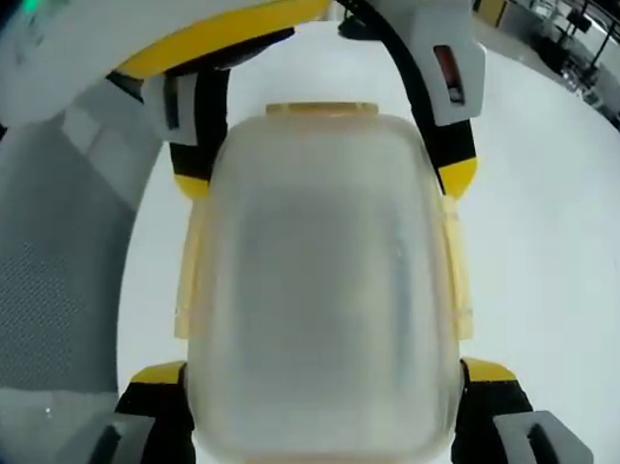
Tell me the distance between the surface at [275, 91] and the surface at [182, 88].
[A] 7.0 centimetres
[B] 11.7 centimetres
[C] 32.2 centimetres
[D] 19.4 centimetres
D
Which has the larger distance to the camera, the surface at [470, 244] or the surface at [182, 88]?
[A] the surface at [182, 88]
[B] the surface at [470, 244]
B
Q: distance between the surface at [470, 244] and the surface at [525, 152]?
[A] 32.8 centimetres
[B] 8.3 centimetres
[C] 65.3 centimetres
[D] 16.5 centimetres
D
